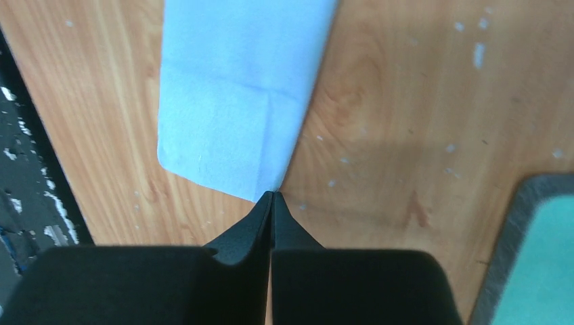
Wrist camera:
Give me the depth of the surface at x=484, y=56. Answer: The surface at x=484, y=56 sits 10.7 centimetres from the camera.
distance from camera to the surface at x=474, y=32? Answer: Seen from the camera, the surface at x=474, y=32 lies at a depth of 10.4 centimetres.
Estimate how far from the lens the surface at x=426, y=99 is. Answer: The surface at x=426, y=99 appears at a camera distance of 11.8 centimetres.
